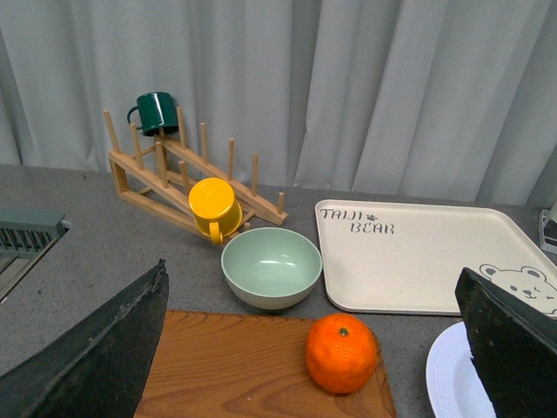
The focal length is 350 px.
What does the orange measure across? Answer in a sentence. Side to side, the width of the orange is about 0.073 meters.
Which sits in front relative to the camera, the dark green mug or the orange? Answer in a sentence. Comparing the dark green mug and the orange, the smaller distance from the camera belongs to the orange.
